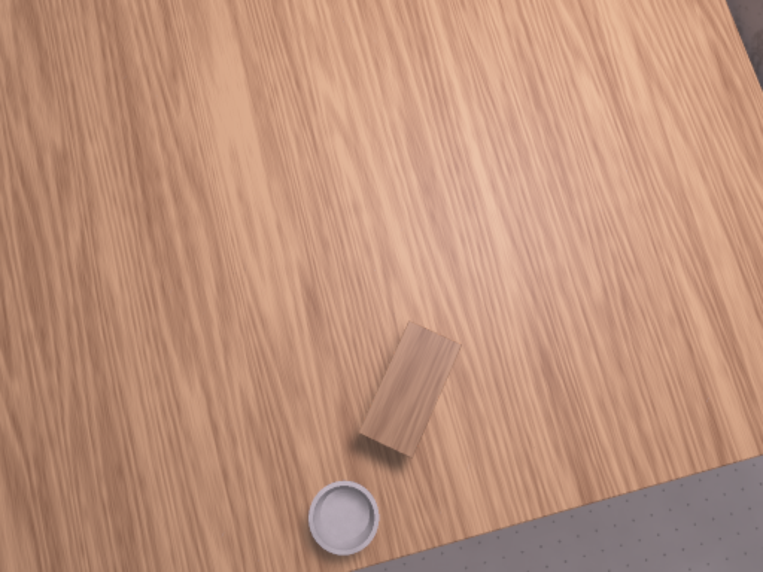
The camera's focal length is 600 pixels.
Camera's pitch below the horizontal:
80 degrees
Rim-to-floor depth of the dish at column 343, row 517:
0.019 m
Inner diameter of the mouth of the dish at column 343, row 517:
0.064 m
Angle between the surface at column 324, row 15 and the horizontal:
0 degrees
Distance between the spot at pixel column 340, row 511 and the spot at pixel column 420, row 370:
0.175 m
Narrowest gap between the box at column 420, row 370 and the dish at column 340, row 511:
0.048 m
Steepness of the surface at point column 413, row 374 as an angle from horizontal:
0 degrees
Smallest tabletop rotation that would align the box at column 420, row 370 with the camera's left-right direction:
65 degrees
